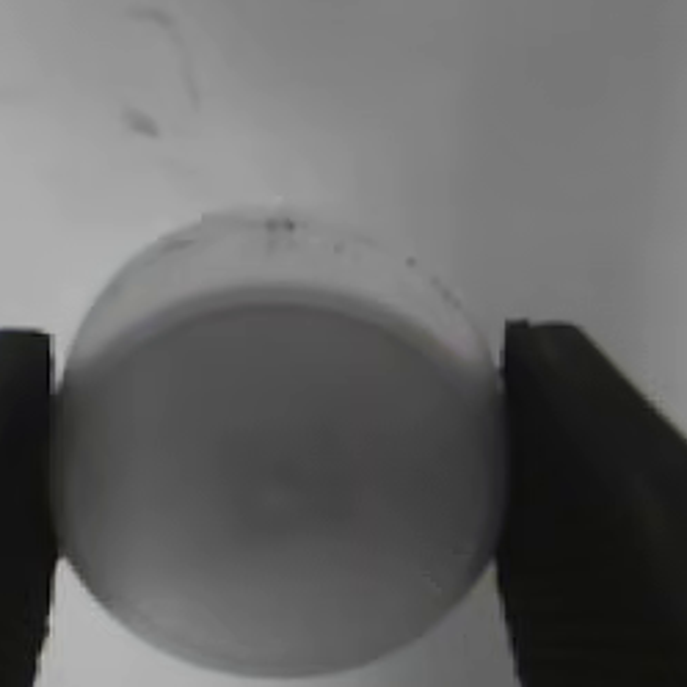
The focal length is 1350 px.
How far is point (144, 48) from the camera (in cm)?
17.7
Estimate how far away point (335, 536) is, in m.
0.112
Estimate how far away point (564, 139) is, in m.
0.180
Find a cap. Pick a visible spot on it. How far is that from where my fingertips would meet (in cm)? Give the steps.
Where the fingertips would meet: at (283, 430), depth ≈ 12.1 cm
Cap: at (271, 486), depth ≈ 11.1 cm
Ahead = object depth − fingertip depth = 11.1 − 12.1 = -1.0 cm
Right of the fingertips ≈ -0.1 cm
Down from the fingertips ≈ 0.3 cm
Total distance = √(ahead² + right² + down²) = √((-1.0)² + (-0.1)² + 0.3²) = 1.0 cm
